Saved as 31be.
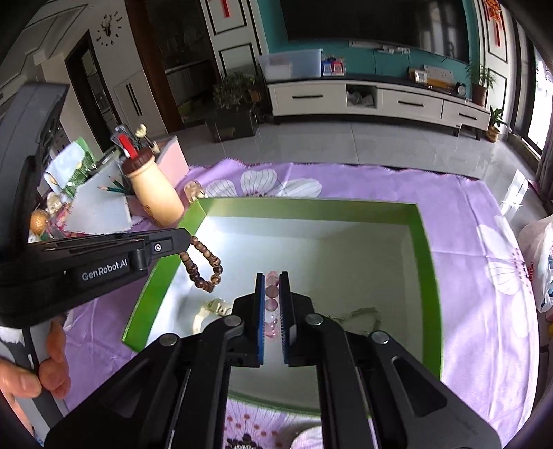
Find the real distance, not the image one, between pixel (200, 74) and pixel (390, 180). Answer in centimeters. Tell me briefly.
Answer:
About 364.9 cm.
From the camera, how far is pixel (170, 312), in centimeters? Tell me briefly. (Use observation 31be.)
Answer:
Somewhere near 22.3 cm.
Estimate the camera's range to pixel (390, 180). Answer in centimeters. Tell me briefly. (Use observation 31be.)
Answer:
Close to 33.8 cm.
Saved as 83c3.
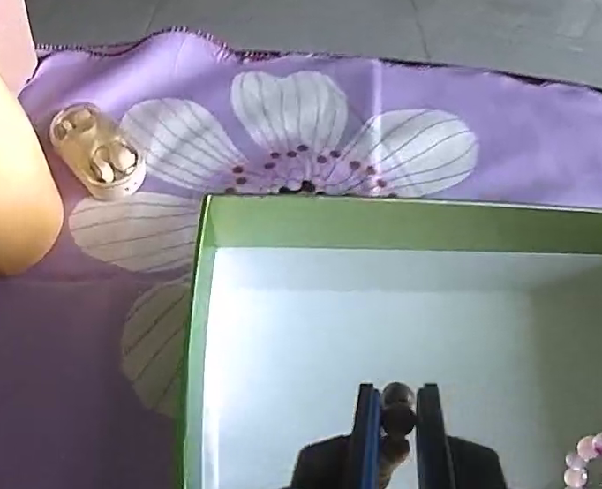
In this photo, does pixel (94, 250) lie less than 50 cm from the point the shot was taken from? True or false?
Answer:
True.
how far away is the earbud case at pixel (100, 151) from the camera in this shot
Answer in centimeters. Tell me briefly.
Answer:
Maybe 29.3 cm.
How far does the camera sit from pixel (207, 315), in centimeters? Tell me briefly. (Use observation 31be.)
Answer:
Somewhere near 21.2 cm.
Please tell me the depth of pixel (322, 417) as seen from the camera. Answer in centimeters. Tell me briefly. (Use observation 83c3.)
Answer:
Depth: 23.1 cm.
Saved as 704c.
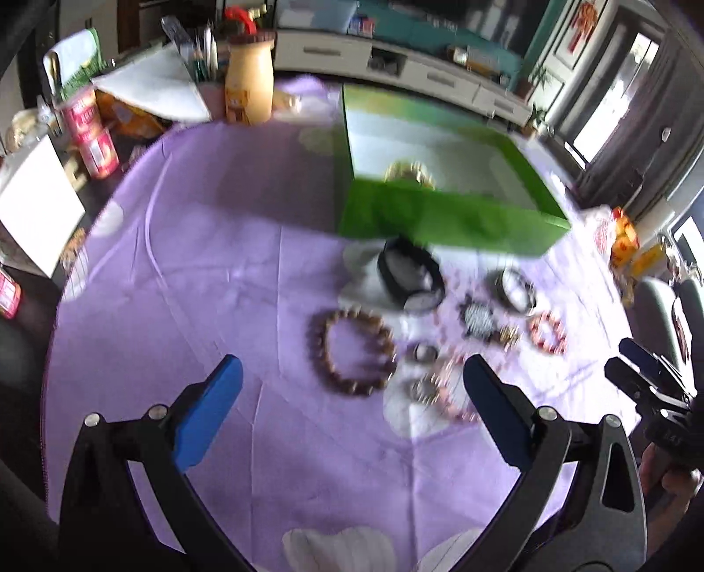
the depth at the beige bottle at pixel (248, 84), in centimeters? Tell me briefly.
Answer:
Depth: 26.8 cm.
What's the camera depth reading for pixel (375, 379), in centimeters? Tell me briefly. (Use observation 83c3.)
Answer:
It's roughly 24.2 cm from the lens.
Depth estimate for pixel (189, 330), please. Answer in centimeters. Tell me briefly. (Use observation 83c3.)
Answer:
It's roughly 17.4 cm from the lens.
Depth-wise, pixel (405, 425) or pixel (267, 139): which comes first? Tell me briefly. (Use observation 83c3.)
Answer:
It's pixel (405, 425).
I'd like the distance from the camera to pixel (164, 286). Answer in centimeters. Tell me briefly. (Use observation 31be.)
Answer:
That's 21.5 cm.
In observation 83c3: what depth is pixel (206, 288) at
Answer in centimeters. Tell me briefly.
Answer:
Somewhere near 21.1 cm.
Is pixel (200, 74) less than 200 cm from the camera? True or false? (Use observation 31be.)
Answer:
False.
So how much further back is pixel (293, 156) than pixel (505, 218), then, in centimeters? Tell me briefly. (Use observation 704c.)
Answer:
By about 6.9 cm.
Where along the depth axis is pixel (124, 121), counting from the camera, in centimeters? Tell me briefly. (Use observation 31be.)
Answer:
About 217.3 cm from the camera.
